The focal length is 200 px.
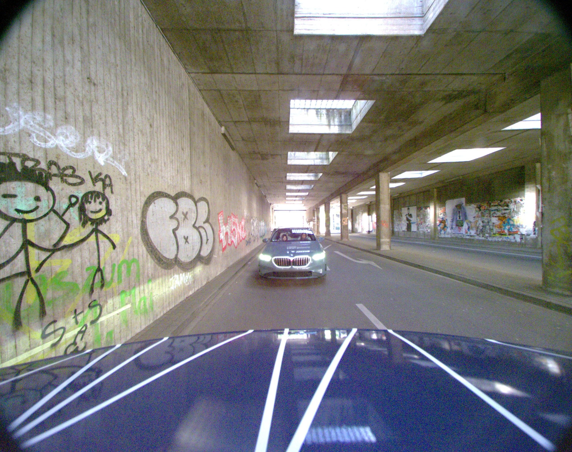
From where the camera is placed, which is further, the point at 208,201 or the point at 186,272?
the point at 208,201

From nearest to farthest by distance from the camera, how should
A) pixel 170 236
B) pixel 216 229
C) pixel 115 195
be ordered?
pixel 115 195
pixel 170 236
pixel 216 229

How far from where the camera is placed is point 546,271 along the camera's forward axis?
3805 mm

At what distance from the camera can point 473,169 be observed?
501 inches

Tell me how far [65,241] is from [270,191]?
17502 millimetres

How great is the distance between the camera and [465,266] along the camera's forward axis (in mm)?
7284

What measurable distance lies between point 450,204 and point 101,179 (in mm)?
20725

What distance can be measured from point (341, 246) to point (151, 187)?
13344 mm

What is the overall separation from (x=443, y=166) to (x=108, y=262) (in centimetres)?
1511

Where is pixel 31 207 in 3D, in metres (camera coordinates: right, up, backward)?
(-2.17, 0.17, -1.70)

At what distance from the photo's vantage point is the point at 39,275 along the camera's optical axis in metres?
1.76

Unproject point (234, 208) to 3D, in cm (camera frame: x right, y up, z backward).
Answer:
(-225, 86, -861)

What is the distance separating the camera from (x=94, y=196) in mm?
2259

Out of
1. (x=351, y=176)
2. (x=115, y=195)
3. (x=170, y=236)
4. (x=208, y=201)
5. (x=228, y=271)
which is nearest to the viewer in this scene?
(x=115, y=195)

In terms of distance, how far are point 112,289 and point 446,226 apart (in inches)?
824

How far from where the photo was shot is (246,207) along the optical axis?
11.2 m

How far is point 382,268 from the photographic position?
24.0 feet

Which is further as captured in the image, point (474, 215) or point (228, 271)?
point (474, 215)

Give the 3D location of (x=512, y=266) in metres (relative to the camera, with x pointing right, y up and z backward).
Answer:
(8.18, -1.37, -7.28)

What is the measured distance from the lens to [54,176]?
74.1 inches

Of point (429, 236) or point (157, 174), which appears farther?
point (429, 236)

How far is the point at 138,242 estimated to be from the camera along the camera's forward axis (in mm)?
2921

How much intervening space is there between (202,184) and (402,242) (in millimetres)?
17323
